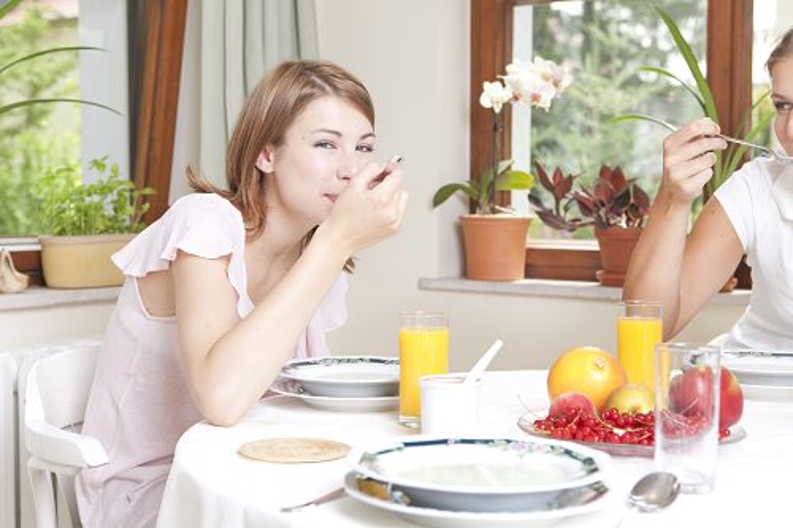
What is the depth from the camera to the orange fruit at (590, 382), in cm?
138.8
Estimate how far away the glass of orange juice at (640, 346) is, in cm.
152.6
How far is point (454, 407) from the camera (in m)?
1.27
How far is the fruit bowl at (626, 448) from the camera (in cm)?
128.2
